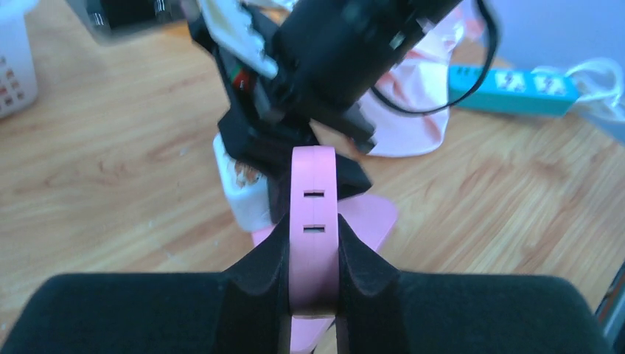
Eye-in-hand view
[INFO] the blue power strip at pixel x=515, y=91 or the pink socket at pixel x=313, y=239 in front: pink socket
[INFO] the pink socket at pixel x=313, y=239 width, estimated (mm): 16
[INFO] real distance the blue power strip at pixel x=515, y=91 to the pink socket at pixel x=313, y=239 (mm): 413
